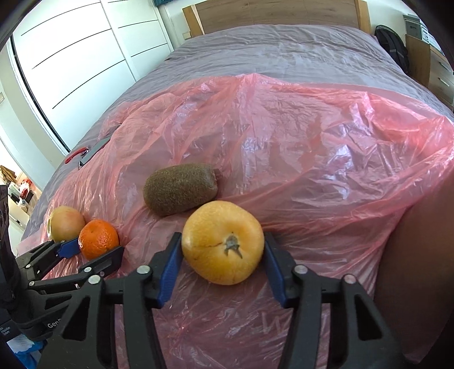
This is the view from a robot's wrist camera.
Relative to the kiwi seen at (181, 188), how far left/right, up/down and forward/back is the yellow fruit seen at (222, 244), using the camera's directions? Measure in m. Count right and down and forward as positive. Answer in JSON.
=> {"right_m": 0.033, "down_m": 0.030, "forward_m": -0.047}
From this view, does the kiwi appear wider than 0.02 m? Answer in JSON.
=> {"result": true}
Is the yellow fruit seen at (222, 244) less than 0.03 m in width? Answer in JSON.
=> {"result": false}
